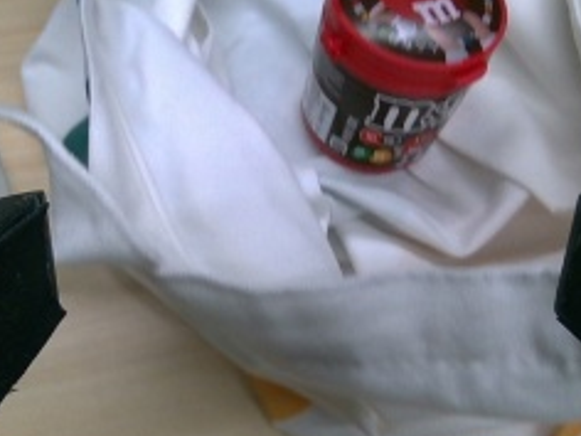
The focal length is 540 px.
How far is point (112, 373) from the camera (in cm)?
21.2
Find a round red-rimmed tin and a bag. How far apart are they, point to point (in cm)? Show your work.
Round red-rimmed tin: at (414, 8), depth ~ 18.3 cm
Bag: at (365, 282), depth ~ 12.7 cm
Gap in the image plane ~ 9.1 cm
Depth gap = 18.3 - 12.7 = 5.6 cm
Distance = sqrt(gap in the image plane**2 + depth gap**2) = sqrt(9.1**2 + 5.6**2) = 10.7 cm
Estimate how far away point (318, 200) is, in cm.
19.0
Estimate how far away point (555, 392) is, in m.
0.129
